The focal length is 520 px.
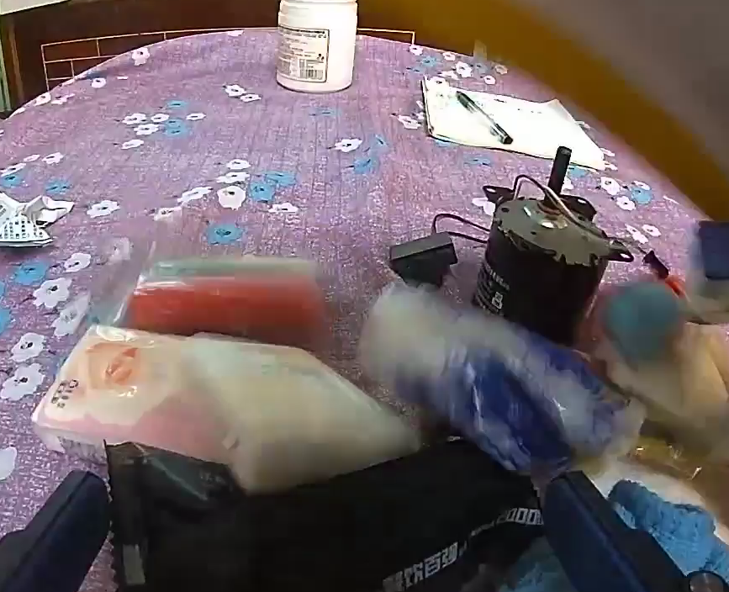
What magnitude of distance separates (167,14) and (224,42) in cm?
65.5

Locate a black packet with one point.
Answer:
[330,581]

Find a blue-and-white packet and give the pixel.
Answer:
(489, 379)

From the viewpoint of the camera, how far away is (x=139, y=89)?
50.0cm

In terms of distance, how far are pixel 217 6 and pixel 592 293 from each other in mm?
1174

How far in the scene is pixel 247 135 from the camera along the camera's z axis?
1.379 ft

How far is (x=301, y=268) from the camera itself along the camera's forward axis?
243 millimetres

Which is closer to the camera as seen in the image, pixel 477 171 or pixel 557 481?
pixel 557 481

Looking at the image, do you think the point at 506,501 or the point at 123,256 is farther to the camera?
the point at 123,256

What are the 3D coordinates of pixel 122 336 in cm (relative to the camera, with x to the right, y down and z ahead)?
(-9.2, 1.5, 18.1)

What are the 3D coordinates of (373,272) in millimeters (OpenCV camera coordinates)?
(5, -12, 271)

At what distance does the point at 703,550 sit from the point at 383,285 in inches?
7.59

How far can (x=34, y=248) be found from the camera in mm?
265

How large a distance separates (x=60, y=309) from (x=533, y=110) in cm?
53.2

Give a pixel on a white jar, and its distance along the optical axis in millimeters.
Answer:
[317,39], 498 millimeters

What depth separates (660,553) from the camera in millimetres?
73

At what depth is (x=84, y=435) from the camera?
0.148 meters

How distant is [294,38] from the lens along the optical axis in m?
0.502

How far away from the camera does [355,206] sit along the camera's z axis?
32.8 centimetres

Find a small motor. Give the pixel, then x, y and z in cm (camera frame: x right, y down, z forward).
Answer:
(540, 270), at (7.5, -1.1, 21.1)

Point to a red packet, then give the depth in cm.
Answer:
(229, 295), 22.0 cm

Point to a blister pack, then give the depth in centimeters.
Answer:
(10, 219), 25.3 centimeters

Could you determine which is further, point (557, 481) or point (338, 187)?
point (338, 187)
